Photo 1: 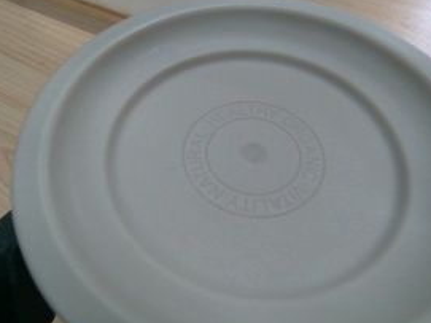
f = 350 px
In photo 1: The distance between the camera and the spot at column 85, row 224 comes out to 65 mm.
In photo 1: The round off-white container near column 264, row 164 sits 79 mm from the camera.
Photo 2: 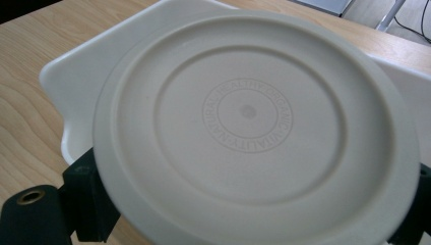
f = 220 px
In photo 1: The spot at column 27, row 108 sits 206 mm from the camera.
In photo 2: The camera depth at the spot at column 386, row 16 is 1404 mm.
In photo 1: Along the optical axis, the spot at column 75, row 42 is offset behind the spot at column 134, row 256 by 179 mm.
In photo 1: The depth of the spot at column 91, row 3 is 261 mm.
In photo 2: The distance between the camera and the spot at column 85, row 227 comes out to 67 mm.
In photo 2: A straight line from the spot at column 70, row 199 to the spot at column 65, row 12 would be 374 mm long.
